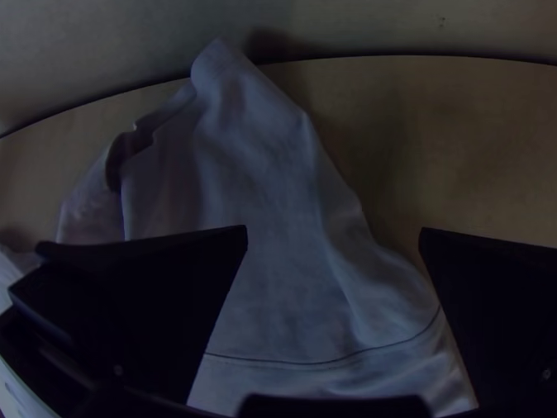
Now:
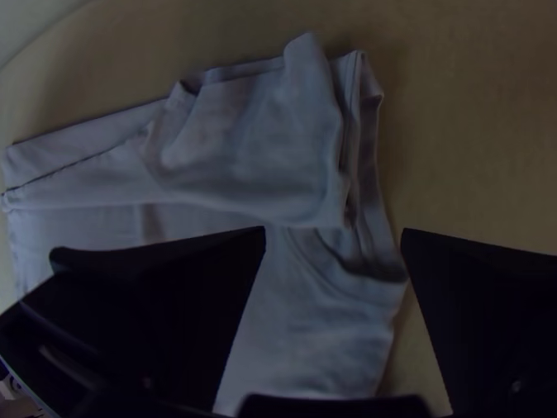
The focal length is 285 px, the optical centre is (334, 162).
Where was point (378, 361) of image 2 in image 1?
out of view
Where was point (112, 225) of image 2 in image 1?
out of view
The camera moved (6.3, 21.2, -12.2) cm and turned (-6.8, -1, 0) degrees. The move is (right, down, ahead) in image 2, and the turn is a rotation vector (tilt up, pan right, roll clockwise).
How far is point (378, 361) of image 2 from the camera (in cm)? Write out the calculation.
Same point in image 1: out of view, so can't triangulate
Estimated depth ≈ 20.6 cm
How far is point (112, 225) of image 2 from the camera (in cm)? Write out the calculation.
Same point in image 1: out of view, so can't triangulate
Estimated depth ≈ 21.6 cm
